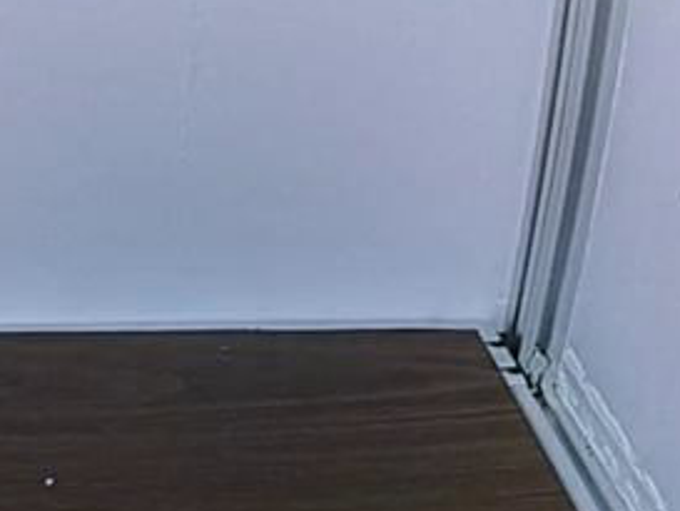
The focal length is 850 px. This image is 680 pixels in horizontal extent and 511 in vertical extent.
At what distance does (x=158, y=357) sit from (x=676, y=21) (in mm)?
306

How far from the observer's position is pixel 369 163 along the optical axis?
458 mm

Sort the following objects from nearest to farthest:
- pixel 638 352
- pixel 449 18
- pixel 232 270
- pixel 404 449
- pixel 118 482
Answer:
pixel 118 482 → pixel 404 449 → pixel 638 352 → pixel 449 18 → pixel 232 270

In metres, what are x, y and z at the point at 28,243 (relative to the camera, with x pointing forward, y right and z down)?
(0.440, -0.169, -0.009)

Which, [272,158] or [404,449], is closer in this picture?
[404,449]

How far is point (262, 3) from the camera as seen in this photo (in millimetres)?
419

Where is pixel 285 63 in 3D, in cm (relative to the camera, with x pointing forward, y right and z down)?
(43.2, -2.8, -10.0)

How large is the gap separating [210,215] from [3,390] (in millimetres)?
144

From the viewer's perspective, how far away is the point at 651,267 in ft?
1.310

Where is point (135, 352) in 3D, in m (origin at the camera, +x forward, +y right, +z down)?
(0.425, -0.105, 0.049)

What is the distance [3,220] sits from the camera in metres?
0.434

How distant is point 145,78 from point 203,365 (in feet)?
0.492

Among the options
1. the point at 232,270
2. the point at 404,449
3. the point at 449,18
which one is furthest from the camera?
the point at 232,270

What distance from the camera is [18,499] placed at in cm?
31.1

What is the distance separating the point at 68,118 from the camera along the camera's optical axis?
0.422 metres

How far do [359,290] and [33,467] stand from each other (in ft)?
0.714

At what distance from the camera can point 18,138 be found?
42.2 cm

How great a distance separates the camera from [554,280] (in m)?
0.483

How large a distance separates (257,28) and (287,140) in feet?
0.203

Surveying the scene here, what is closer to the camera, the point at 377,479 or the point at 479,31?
the point at 377,479

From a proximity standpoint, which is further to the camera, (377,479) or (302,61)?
(302,61)

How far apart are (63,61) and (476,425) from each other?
0.274m

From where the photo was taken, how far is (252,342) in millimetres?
445
